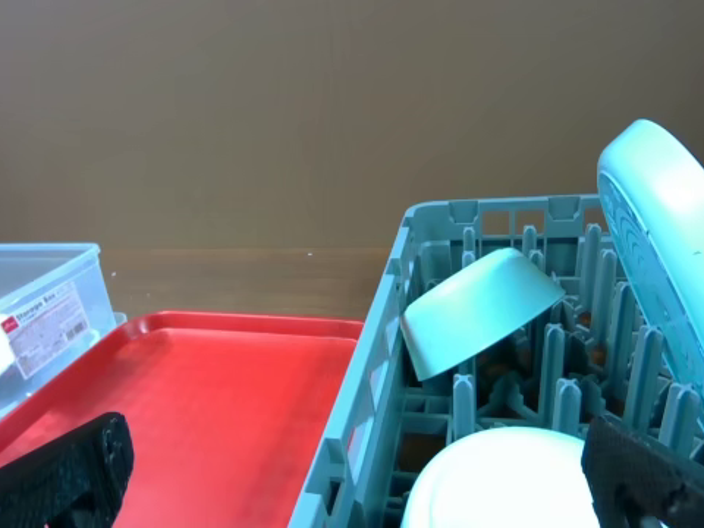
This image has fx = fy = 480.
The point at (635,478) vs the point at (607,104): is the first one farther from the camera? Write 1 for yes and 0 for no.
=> 0
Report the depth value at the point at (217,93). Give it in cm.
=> Estimated at 62.6 centimeters.
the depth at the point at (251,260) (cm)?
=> About 67.1 centimeters from the camera.
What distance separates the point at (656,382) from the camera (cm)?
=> That's 28.9 centimeters.
